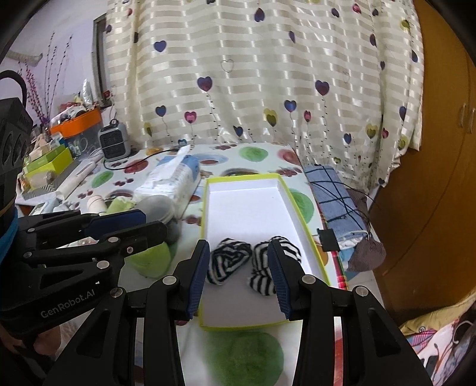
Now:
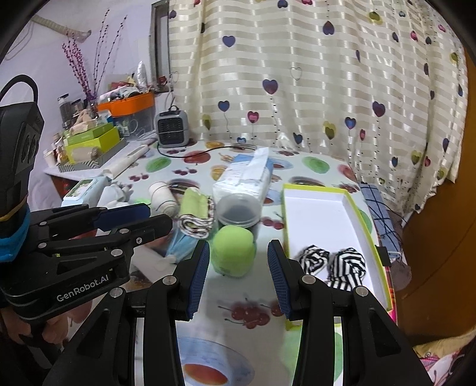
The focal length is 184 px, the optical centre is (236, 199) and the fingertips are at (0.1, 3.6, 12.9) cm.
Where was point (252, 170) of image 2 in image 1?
[166, 170]
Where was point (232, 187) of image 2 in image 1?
[149, 190]
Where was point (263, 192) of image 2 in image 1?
[182, 191]
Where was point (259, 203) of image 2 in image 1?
[175, 202]
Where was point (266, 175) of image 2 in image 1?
[186, 172]
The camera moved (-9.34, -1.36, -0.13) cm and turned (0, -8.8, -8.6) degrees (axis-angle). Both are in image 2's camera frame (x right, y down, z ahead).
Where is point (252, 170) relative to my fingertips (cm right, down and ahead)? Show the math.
Same point in image 1: (166, 170)
Lens distortion: too large to triangulate
Depth ≈ 31.8 cm
Right of the camera = (x - centre x) * depth / focal length = (252 - 236) * 31.8 / 184 = 2.8 cm
Down from the camera = (y - centre y) * depth / focal length = (170 - 199) * 31.8 / 184 = -5.0 cm
Offset = (right, down, depth) - fingertips = (2.8, -5.0, 31.8) - (0.1, 3.6, 12.9) = (2.7, -8.6, 18.9) cm
Would the fingertips close on that exact spot? no
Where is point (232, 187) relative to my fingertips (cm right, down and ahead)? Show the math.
Same point in image 1: (149, 190)
Lens distortion: too large to triangulate
Depth ≈ 31.5 cm
Right of the camera = (x - centre x) * depth / focal length = (232 - 236) * 31.5 / 184 = -0.7 cm
Down from the camera = (y - centre y) * depth / focal length = (187 - 199) * 31.5 / 184 = -2.1 cm
Offset = (right, down, depth) - fingertips = (-0.7, -2.1, 31.5) - (0.1, 3.6, 12.9) = (-0.8, -5.7, 18.6) cm
Would the fingertips close on that exact spot? no
